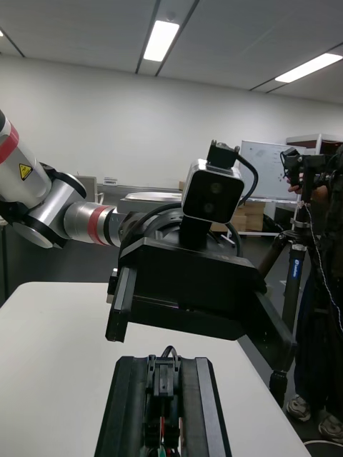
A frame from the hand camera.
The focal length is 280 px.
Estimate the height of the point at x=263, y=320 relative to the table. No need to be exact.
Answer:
Its height is 0.39 metres.
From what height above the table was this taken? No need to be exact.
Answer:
It's 0.49 metres up.
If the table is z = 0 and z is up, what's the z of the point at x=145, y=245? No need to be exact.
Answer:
It's 0.43 metres up.
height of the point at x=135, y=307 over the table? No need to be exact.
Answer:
Its height is 0.38 metres.
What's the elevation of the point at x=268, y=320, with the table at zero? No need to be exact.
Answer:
Its height is 0.39 metres.
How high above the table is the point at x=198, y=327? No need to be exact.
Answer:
It's 0.36 metres up.
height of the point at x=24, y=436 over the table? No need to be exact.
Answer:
Its height is 0.00 metres.
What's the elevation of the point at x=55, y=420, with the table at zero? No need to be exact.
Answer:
Its height is 0.00 metres.
